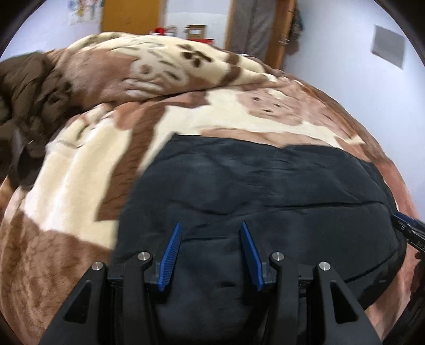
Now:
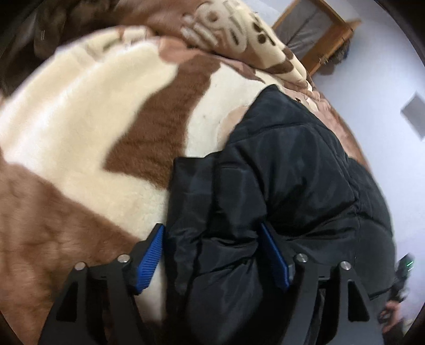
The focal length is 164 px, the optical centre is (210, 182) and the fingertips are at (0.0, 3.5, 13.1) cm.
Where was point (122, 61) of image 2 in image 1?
[90, 147]
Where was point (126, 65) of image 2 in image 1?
[93, 149]
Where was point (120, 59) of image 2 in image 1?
[89, 146]
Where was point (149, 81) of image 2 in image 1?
[112, 154]
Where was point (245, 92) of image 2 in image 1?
[186, 126]
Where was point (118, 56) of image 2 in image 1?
[87, 144]
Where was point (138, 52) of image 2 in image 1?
[98, 135]
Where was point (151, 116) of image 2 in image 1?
[116, 181]
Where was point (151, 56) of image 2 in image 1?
[108, 132]
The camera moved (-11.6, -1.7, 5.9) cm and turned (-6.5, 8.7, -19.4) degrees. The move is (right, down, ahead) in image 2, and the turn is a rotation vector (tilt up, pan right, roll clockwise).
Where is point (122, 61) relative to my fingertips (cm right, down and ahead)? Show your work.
In image 1: (90, 147)
Lens distortion: too large to triangulate
Depth ≈ 15.3 cm
Right of the camera ≈ -11.9 cm
Down from the camera ≈ -16.4 cm
From the fingertips = (right, down, depth) - fingertips = (-11.9, -16.4, 15.3) - (0.0, 3.5, 13.1) = (-11.9, -19.9, 2.2) cm
Between the fingers? no
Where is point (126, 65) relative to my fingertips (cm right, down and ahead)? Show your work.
In image 1: (93, 149)
Lens distortion: too large to triangulate
Depth ≈ 15.6 cm
Right of the camera ≈ -11.4 cm
Down from the camera ≈ -15.8 cm
From the fingertips = (right, down, depth) - fingertips = (-11.4, -15.8, 15.6) - (0.0, 3.5, 13.1) = (-11.4, -19.3, 2.5) cm
Between the fingers? no
